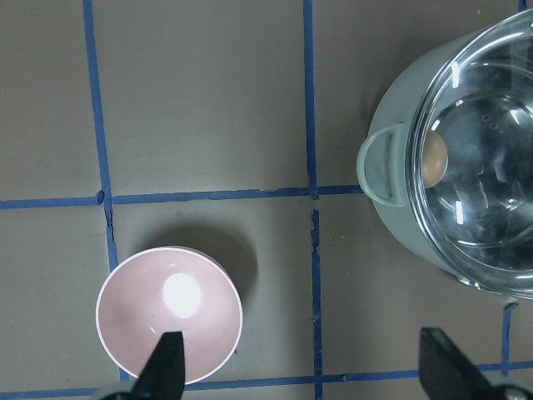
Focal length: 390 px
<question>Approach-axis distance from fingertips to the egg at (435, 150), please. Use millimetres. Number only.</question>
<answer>229</answer>
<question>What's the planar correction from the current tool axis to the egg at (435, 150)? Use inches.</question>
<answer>right: 5.9 / up: 3.2</answer>
